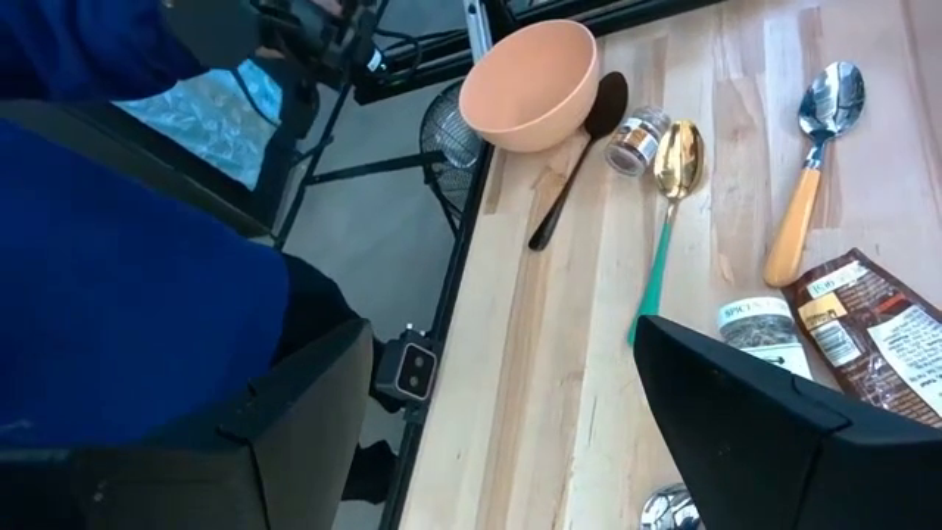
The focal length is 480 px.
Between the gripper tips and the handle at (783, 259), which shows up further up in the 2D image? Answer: In the 2D image, the handle at (783, 259) appears further up.
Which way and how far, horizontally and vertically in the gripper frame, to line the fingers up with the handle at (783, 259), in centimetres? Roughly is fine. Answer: Move 21cm to the right and 6cm down.
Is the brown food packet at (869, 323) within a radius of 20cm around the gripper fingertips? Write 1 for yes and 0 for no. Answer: 0
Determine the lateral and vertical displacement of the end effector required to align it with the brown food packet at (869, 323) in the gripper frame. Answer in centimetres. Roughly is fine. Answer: Go 23cm to the right and 8cm down.
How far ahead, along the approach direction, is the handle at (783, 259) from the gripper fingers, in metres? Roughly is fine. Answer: The handle at (783, 259): 0.22m.
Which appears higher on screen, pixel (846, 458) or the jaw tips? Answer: In the photo, the jaw tips appear higher than pixel (846, 458).
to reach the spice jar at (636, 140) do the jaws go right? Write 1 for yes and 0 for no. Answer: 1
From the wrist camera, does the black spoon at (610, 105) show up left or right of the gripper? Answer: Right, that's it.
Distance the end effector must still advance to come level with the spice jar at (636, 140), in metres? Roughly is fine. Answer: 0.33m.
